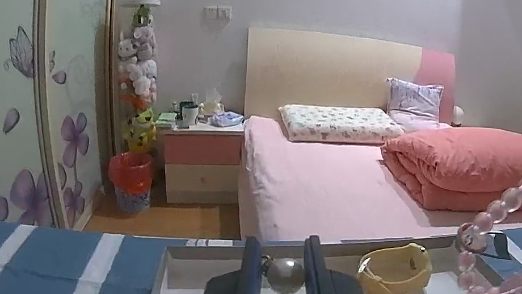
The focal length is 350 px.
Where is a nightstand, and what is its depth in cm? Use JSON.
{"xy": [200, 154], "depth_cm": 189.8}
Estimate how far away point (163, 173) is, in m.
2.028
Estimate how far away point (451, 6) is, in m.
2.167
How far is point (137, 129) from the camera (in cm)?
190.9
